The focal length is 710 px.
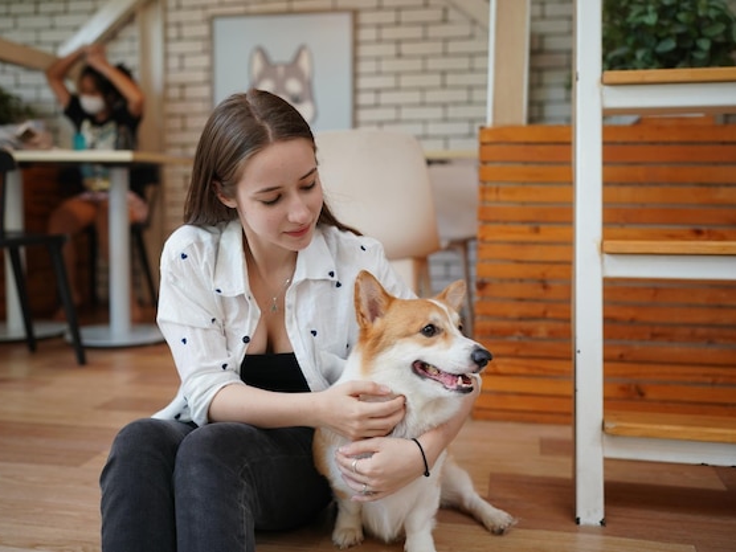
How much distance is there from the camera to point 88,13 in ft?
16.0

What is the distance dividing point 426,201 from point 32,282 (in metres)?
2.99

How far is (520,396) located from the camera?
222 cm

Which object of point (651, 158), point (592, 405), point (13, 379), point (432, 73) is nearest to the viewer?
point (592, 405)

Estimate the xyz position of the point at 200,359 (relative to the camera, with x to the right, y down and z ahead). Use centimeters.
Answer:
(-30, 15, 127)

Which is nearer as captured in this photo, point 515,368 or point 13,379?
point 515,368

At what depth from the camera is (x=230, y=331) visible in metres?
1.36

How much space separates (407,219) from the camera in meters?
2.25

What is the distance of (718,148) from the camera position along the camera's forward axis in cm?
203

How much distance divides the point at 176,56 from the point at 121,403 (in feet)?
10.4

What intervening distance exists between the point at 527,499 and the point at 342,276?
68 centimetres

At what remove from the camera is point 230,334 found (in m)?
1.36

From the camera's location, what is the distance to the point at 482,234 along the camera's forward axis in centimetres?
220

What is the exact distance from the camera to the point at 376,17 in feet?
14.8

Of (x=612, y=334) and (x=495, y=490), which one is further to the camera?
(x=612, y=334)

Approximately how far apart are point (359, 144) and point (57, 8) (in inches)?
146

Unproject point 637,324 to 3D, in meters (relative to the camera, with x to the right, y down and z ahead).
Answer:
(0.79, 0.14, 2.09)

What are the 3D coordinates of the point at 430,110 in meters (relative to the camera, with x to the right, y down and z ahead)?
(0.40, -1.05, 4.52)

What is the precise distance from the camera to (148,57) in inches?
190

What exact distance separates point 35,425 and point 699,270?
184 centimetres

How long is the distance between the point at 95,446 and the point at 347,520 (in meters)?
0.89

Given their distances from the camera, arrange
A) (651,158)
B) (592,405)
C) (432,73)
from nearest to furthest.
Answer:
(592,405)
(651,158)
(432,73)

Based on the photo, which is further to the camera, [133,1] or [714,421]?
[133,1]
